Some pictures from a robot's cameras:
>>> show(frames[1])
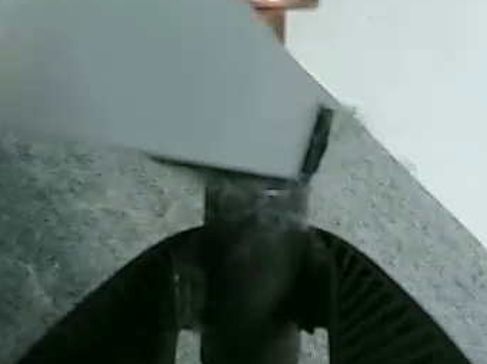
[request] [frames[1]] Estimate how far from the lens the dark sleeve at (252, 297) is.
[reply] Roughly 4.2 inches.
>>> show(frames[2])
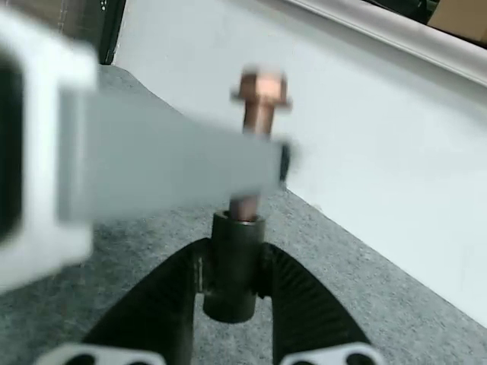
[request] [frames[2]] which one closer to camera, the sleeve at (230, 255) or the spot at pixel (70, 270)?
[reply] The sleeve at (230, 255).
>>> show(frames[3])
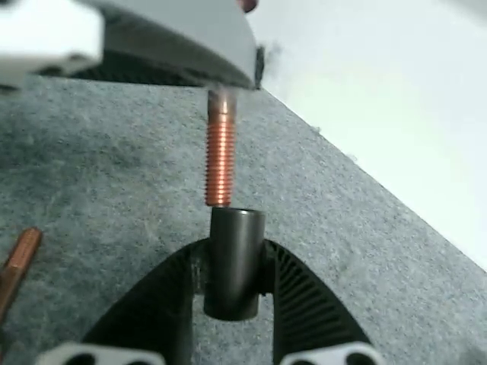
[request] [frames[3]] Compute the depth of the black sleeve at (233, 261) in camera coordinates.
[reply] Roughly 4.4 inches.
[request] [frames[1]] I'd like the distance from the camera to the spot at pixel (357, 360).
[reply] Roughly 3.5 inches.
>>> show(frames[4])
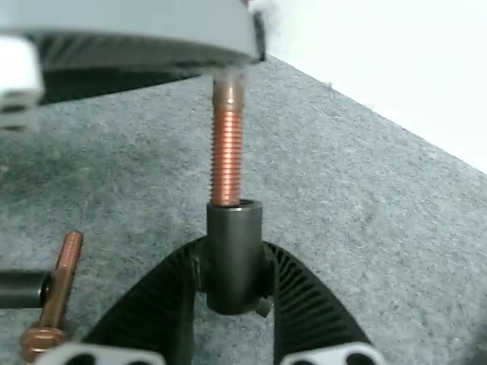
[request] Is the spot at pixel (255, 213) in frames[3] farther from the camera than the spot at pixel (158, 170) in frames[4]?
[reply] No.
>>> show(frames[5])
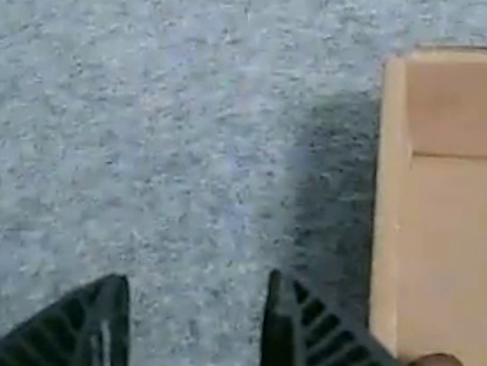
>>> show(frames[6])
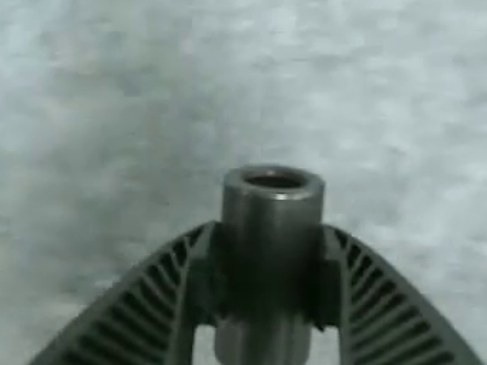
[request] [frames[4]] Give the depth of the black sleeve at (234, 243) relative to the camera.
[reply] Roughly 4.2 inches.
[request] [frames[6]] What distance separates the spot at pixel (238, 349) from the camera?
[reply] Roughly 5.1 inches.
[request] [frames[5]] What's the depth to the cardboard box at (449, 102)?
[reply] Roughly 9.0 inches.
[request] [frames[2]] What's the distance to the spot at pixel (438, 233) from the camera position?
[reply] Roughly 16.8 inches.
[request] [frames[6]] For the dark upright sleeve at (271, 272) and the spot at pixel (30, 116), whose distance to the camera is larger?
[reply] The spot at pixel (30, 116).
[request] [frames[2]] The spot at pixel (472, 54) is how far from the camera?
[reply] Roughly 13.7 inches.
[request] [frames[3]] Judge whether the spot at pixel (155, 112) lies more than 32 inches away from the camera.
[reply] No.
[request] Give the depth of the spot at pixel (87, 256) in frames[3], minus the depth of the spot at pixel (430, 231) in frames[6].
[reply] -1.1 inches.
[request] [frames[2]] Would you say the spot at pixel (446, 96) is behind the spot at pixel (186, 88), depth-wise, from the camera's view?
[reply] No.
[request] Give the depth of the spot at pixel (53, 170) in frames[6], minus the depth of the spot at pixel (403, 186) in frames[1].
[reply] -7.1 inches.
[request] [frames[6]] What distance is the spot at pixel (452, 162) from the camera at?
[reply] Roughly 8.6 inches.
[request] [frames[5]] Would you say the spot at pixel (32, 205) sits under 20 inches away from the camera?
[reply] Yes.
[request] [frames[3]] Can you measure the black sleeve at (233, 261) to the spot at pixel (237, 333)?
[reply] Roughly 4.1 inches.
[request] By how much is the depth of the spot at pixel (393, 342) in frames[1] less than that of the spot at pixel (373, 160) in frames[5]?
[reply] 6.3 inches.
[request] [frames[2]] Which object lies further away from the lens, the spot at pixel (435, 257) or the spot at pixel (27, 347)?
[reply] The spot at pixel (435, 257).
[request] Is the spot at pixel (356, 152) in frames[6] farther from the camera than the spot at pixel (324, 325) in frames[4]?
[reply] Yes.
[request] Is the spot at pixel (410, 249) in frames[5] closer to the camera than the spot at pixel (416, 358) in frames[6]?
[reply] No.
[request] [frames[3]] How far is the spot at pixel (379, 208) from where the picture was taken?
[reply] Roughly 15.3 inches.
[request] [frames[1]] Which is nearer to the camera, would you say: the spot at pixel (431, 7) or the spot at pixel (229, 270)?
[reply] The spot at pixel (229, 270).
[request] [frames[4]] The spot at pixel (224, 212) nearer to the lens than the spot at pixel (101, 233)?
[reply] Yes.
